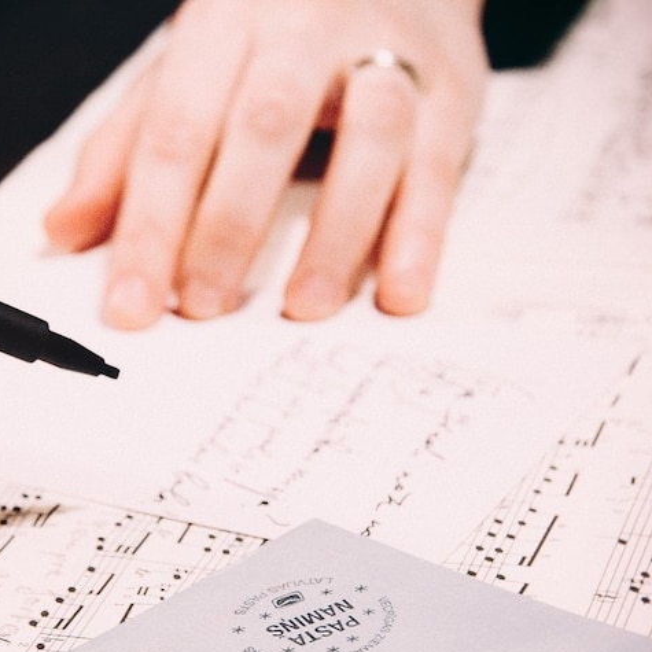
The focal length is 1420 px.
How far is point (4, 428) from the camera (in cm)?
34.6
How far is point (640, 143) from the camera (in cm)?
48.2
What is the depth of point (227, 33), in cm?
44.0
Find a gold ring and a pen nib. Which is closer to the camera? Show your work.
Gold ring: pixel (389, 62), depth ≈ 44.4 cm
Pen nib: pixel (76, 357), depth ≈ 31.8 cm
Depths: 31.8 < 44.4
Answer: pen nib
